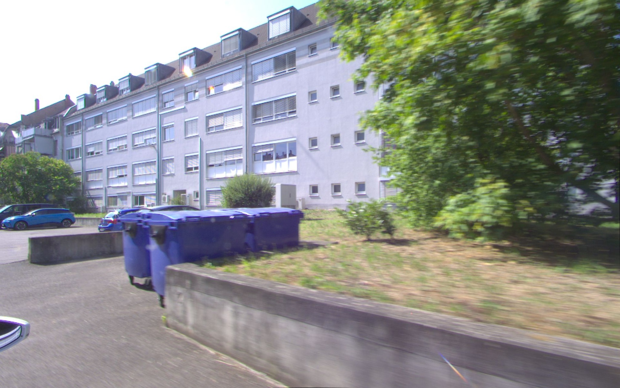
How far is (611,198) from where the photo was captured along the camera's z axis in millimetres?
3989

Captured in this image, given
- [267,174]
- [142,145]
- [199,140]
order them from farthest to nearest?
1. [142,145]
2. [199,140]
3. [267,174]

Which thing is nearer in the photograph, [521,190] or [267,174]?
[521,190]

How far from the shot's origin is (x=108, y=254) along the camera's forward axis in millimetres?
9346

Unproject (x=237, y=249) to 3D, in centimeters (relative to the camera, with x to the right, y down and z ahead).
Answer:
(-109, 70, 472)

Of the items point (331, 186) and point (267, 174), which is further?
point (267, 174)

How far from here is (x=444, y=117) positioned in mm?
4812

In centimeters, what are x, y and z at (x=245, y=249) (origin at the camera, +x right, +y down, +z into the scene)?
(-99, 73, 487)

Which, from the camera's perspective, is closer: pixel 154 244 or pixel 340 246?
pixel 154 244

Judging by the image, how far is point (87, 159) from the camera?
38932 millimetres

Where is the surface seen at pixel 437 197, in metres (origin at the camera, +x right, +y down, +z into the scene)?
(2.33, -0.04, 5.82)

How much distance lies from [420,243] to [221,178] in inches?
899

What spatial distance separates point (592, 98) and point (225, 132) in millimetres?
24678

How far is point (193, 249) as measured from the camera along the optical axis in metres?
4.16

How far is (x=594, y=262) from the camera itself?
11.6 feet

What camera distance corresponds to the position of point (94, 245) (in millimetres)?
9297

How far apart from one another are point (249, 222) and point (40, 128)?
5173 centimetres

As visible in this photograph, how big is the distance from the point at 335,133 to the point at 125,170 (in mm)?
25744

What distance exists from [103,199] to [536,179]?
4226 centimetres

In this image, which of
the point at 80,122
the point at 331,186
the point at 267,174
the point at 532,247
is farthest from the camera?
the point at 80,122

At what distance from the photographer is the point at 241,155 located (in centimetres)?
2508

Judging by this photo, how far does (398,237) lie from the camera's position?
6.59 m

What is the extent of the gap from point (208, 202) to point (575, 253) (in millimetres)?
25998
